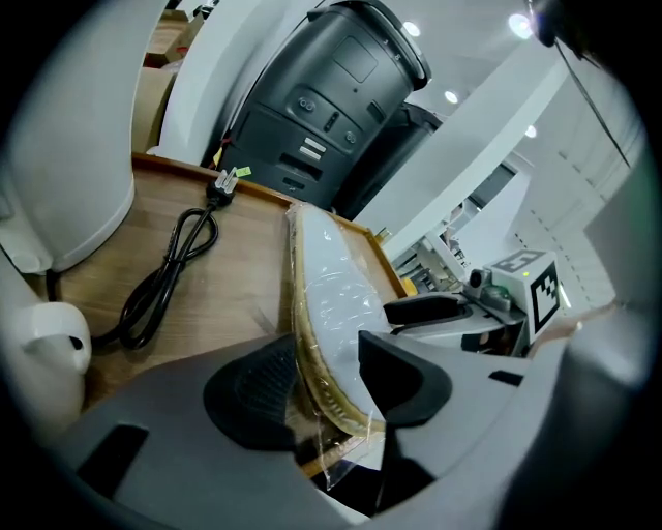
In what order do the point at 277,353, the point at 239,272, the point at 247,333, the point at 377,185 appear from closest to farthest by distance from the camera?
the point at 277,353 → the point at 247,333 → the point at 239,272 → the point at 377,185

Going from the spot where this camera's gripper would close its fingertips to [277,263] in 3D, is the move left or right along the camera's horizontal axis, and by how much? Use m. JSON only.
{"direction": "left", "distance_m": 0.063}

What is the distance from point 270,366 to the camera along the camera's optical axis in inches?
2.56

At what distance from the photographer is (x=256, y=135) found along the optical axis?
42.4 cm

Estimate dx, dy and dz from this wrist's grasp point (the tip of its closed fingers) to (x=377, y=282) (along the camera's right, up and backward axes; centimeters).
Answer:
(7.4, 1.9, -15.0)

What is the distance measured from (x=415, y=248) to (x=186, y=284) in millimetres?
1171

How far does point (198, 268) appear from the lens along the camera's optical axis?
10.5 cm

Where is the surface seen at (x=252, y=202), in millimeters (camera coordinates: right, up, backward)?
(-100, 78, -185)

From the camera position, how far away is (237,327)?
0.103m

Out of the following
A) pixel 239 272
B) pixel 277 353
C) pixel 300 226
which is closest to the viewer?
pixel 277 353

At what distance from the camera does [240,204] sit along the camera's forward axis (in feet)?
0.559

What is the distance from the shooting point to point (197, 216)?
0.123 m

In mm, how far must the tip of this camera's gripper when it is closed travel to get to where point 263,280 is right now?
84

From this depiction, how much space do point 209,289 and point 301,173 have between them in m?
0.648

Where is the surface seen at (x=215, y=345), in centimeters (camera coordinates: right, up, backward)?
(-7.8, -5.8, -8.6)

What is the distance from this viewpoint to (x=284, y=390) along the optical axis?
0.075 meters

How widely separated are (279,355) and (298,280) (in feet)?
0.198

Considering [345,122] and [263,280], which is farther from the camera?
[345,122]

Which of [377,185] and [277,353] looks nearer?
[277,353]

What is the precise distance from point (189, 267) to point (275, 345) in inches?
3.80

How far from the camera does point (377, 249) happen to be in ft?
1.060

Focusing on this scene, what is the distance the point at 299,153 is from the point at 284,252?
0.543m

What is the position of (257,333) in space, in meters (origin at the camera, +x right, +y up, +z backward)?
(-0.056, -0.056, -0.109)

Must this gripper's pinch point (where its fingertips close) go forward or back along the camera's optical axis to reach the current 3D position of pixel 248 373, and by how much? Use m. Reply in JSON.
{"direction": "back", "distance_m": 0.060}

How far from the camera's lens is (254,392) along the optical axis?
53 mm

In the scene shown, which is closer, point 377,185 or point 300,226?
point 300,226

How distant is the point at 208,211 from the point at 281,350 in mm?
138
